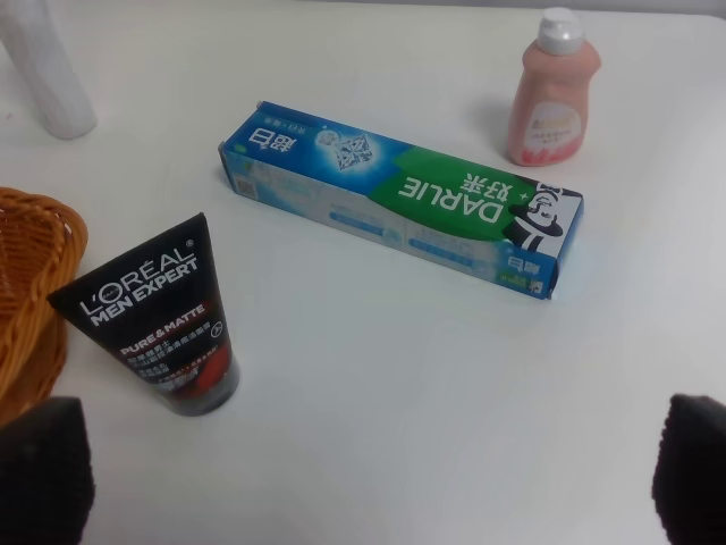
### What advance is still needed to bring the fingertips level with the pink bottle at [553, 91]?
34.4 cm

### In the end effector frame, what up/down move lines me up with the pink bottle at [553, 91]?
1.0 cm up

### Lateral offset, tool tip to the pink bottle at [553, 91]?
12.6 cm to the right

